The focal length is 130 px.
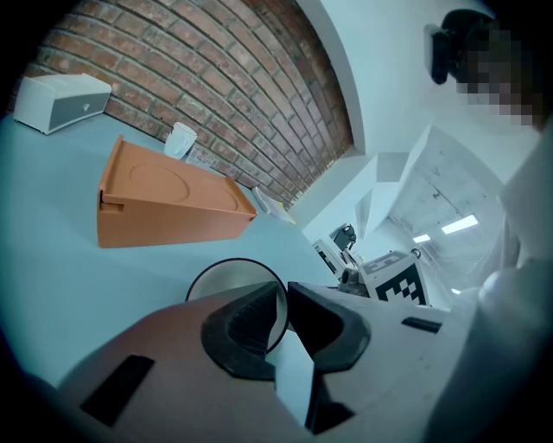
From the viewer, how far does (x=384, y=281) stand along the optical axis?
95 mm

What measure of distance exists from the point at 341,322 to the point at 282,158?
674mm

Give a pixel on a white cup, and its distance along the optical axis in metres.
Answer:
[181,141], 0.273 metres

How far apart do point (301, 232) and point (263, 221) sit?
14.82 inches

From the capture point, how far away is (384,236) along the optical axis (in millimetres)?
3889

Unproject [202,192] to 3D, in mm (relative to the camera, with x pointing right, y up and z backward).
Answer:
(-120, 43, -187)

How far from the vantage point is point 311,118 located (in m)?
0.520

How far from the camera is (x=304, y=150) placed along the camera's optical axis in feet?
2.132

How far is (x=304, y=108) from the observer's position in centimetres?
47.2

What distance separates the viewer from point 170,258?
0.143 metres

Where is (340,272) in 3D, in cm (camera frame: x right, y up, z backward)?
(54.3, -45.8, -103.6)

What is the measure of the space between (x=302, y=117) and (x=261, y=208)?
1.522 feet

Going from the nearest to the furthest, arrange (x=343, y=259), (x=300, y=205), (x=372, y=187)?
(x=300, y=205) → (x=372, y=187) → (x=343, y=259)

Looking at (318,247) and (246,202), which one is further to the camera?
(318,247)

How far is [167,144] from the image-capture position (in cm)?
26.9

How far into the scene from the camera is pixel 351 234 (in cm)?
211.8

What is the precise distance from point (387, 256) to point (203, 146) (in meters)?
0.588

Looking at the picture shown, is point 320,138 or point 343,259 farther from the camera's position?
point 343,259
